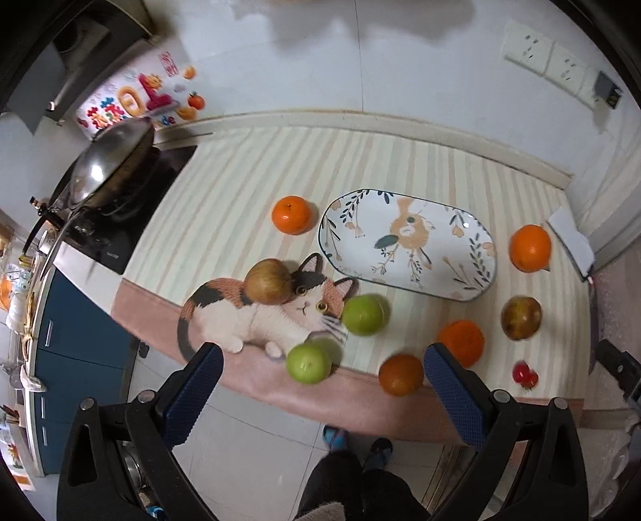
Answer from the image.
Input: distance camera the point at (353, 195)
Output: That's 0.389 m.
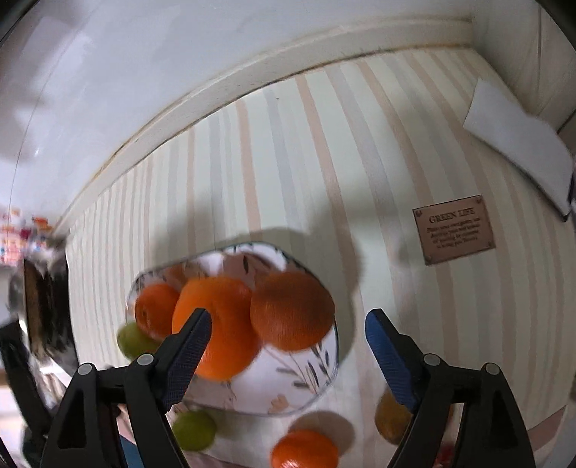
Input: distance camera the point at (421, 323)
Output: That's 0.159 m.
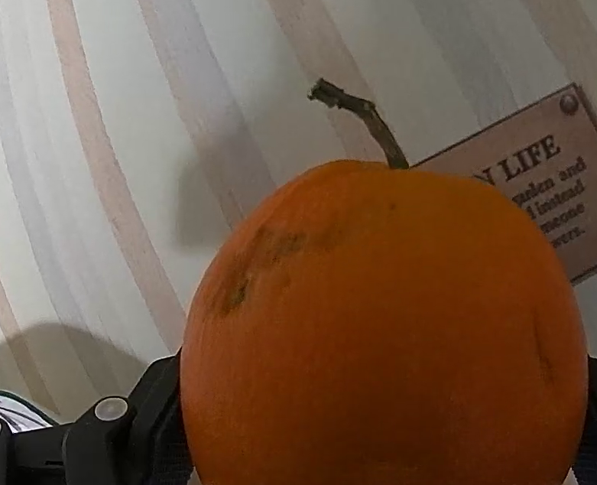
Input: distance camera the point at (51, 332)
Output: That's 0.179 m.
